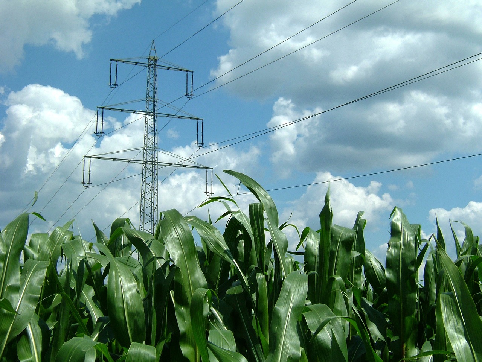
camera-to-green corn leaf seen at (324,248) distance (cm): 267
